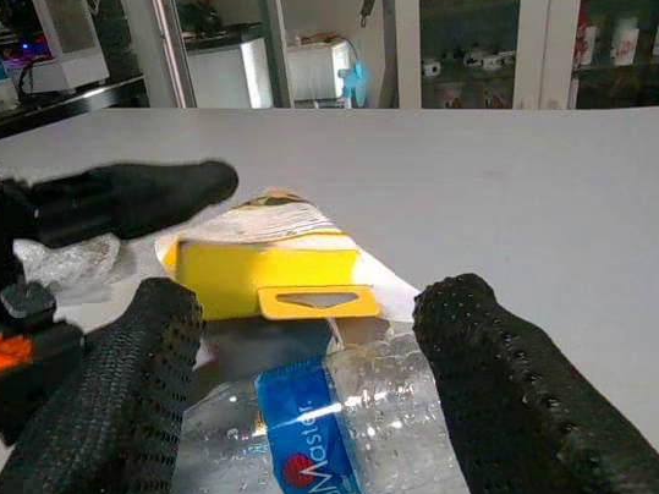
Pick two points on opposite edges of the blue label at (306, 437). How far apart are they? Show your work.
True size ≈ 2.2 cm
Edges: (270, 446), (340, 430)
Size in pixels = √((340 − 270)² + (446 − 430)²) = 72 px
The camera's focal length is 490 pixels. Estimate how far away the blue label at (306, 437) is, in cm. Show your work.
Depth = focal length × true size / size in pixels = 490 × 2.2 / 72 = 15.0 cm
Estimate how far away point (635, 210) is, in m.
0.300
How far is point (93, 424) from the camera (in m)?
0.060
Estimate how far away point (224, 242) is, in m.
0.236
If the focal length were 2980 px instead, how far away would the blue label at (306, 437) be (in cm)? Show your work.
Depth = focal length × true size / size in pixels = 2980 × 2.2 / 72 = 91.1 cm
